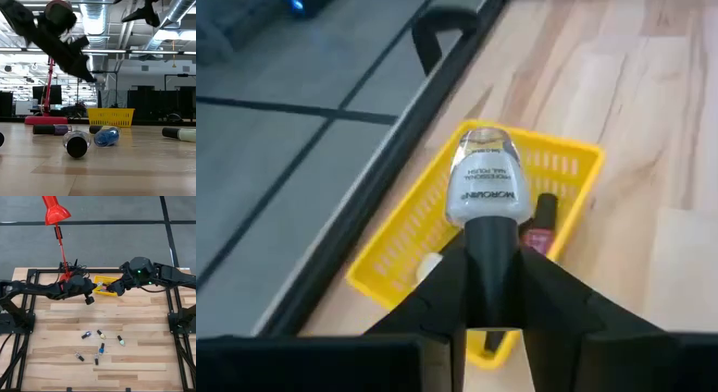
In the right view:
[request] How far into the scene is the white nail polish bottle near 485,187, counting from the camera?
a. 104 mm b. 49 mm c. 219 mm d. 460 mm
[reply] a
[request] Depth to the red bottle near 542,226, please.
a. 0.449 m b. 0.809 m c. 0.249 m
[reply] c
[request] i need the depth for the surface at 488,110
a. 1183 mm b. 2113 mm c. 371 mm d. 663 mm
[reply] c
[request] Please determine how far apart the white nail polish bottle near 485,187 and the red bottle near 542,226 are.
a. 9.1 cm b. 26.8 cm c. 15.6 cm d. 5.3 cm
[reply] c
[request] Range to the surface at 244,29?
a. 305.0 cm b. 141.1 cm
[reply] a
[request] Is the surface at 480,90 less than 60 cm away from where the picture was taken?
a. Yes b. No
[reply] a
